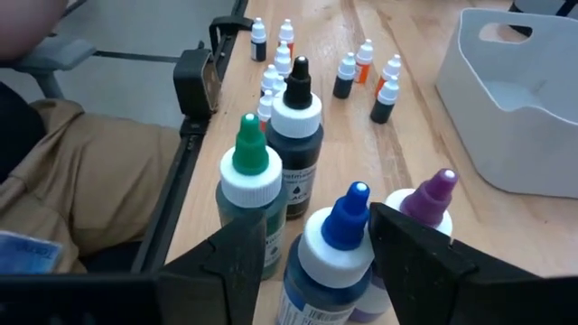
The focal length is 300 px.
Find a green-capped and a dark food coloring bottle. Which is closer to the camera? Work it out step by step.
Green-capped: pixel (249, 156), depth ≈ 11.7 cm
Dark food coloring bottle: pixel (293, 131), depth ≈ 15.7 cm
Depths: 11.7 < 15.7
Closer to the camera: green-capped
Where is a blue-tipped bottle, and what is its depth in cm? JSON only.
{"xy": [328, 271], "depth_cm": 10.1}
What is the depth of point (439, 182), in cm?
9.8
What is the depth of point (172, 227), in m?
0.212
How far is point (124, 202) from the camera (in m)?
0.533
